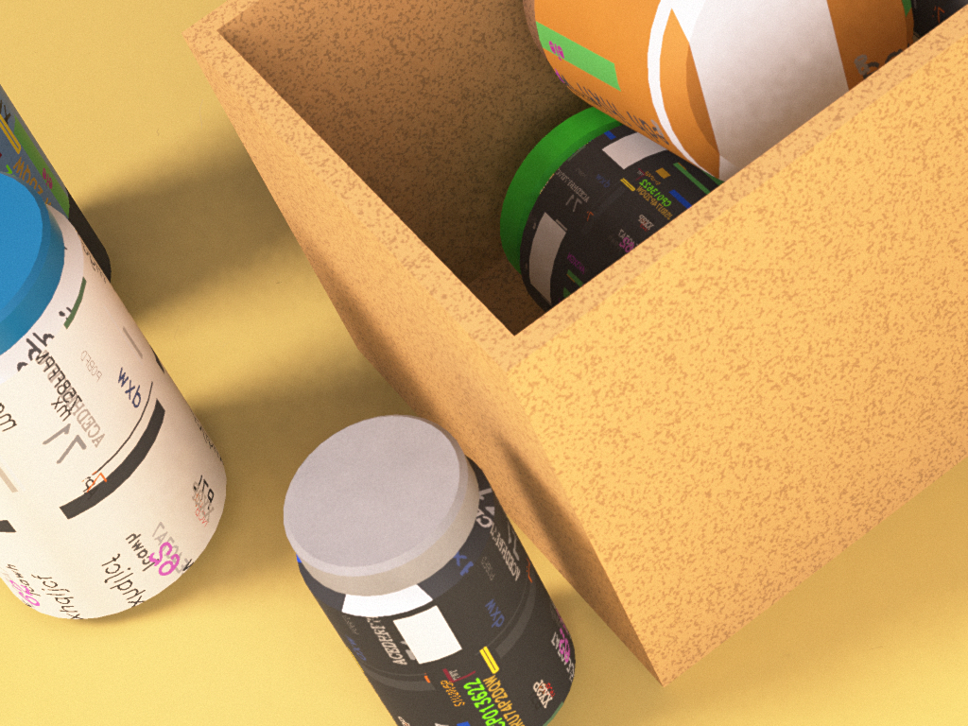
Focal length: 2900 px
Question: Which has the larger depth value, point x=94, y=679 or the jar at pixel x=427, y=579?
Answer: Point x=94, y=679

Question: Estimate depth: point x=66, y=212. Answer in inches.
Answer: 43.1 in

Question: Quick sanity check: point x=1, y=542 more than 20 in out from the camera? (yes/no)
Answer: Yes

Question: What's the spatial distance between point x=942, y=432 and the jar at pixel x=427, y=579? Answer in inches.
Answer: 7.3 in

